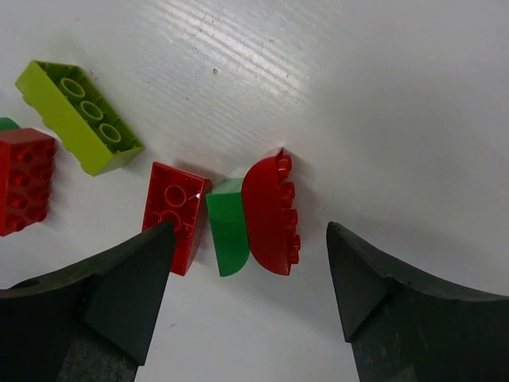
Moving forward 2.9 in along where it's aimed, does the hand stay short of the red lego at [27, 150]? no
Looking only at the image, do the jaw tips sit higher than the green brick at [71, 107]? no
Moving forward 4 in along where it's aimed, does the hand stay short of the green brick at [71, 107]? no
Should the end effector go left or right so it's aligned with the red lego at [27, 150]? left
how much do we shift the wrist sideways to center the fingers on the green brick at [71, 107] left by 0.093 m
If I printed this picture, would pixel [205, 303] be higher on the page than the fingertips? no
